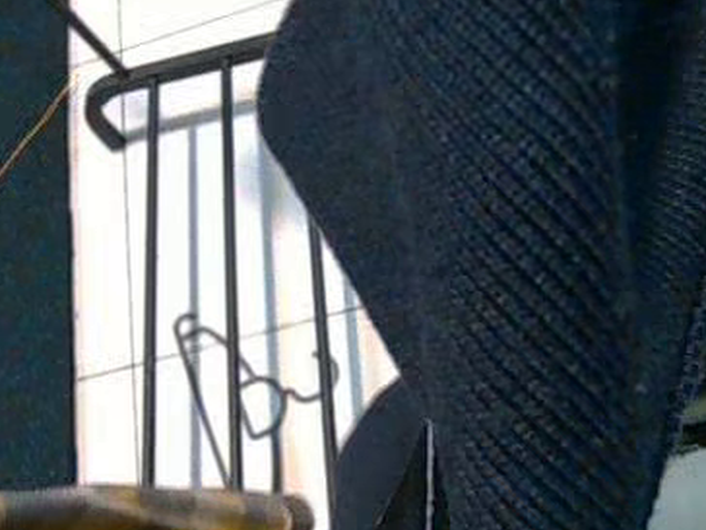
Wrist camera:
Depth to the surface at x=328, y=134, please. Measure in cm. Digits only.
10.9
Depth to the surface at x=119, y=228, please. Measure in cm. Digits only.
114.8
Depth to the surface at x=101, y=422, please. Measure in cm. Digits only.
103.2
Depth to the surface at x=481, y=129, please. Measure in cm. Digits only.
6.1
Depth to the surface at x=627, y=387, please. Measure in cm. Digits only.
5.9
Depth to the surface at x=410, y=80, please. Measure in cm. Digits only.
6.5
